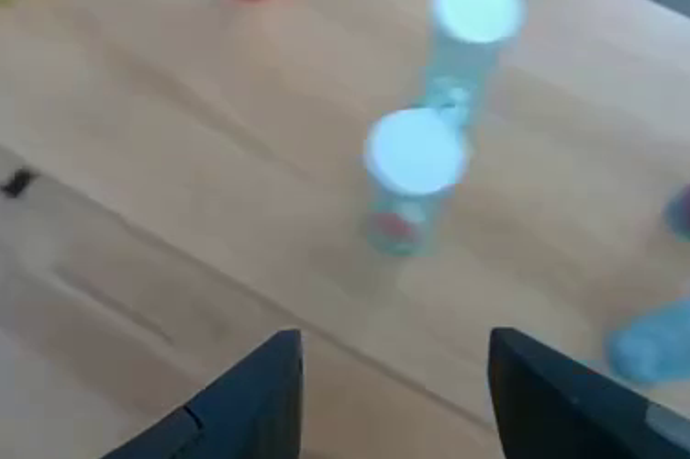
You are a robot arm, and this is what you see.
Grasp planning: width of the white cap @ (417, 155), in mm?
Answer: 26 millimeters
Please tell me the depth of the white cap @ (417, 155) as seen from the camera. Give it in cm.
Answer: 16.3 centimeters
